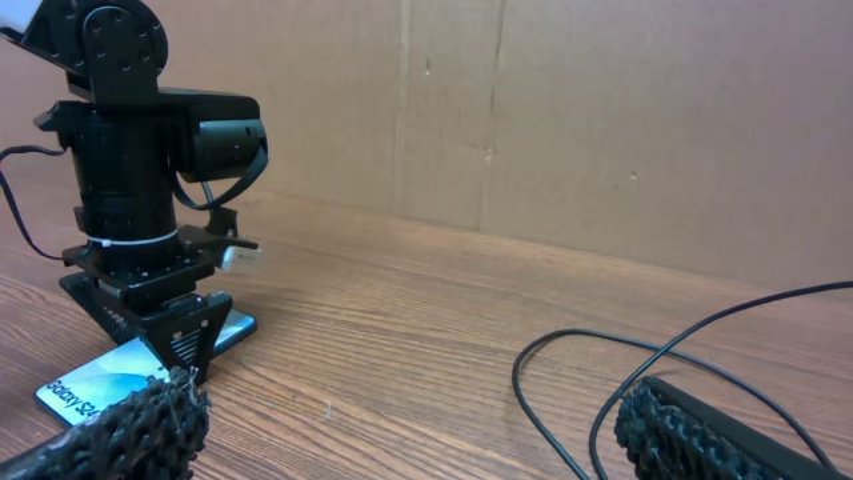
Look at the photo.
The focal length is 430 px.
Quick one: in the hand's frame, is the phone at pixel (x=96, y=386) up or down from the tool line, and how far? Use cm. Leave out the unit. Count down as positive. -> 16.3
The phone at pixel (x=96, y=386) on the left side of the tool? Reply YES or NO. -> YES
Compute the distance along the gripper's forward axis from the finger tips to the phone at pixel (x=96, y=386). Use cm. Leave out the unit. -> 17.2
